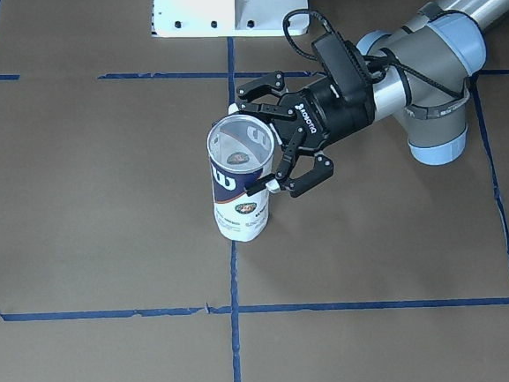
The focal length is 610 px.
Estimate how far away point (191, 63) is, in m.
1.008
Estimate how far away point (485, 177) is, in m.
0.938
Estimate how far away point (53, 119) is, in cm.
94.8
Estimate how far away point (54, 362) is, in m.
0.794
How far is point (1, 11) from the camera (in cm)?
102.3
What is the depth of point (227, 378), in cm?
79.7
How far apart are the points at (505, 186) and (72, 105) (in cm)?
68.5
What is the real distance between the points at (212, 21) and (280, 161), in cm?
44.7
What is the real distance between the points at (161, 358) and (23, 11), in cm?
64.6
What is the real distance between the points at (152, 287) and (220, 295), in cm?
9.6
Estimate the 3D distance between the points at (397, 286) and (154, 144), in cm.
42.3
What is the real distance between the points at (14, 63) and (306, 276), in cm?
58.8
